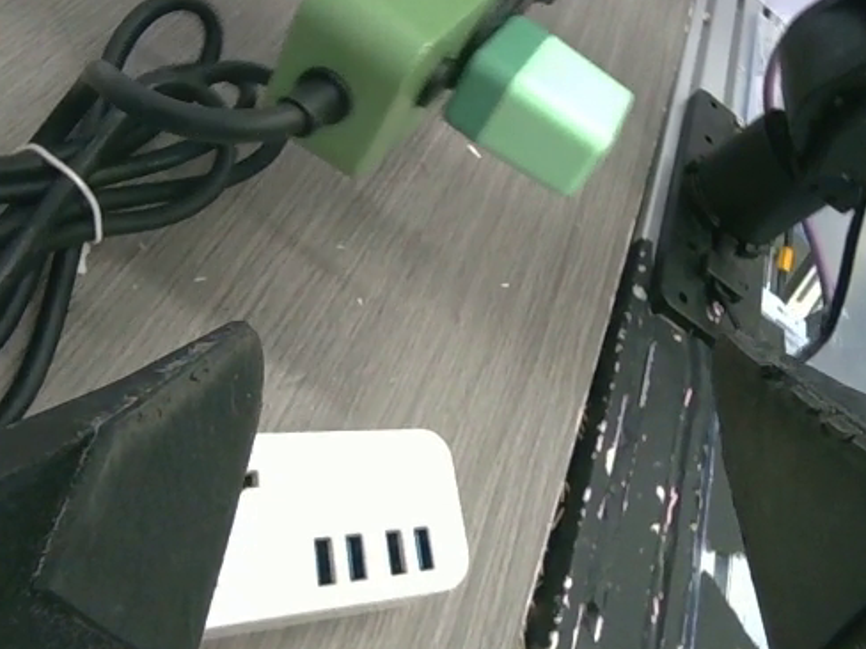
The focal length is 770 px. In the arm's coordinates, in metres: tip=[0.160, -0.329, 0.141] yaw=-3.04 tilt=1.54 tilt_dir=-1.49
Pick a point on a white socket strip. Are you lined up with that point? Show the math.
White socket strip: pixel (350, 534)
Where the gripper would land, going straight down: (309, 495)
Gap right in the picture ≈ 0.013 m
Gap up in the picture ≈ -0.008 m
Picture right, in the arm's axes = (cos(yaw), sin(yaw)) = (cos(-3.04), sin(-3.04)) = (-0.995, -0.101)
Picture up, in the arm's axes = (-sin(yaw), cos(yaw)) = (0.101, -0.995)
Move = gap right × picture right + gap up × picture up = 0.013 × (-0.995, -0.101) + (-0.008) × (0.101, -0.995) = (-0.014, 0.007) m
Goal = tip + move = (0.160, -0.329) + (-0.014, 0.007) = (0.146, -0.322) m
Distance to move = √((-0.014)² + 0.007²) = 0.016 m
Lined up (within 0.02 m)? 0.016 < 0.02, so yes
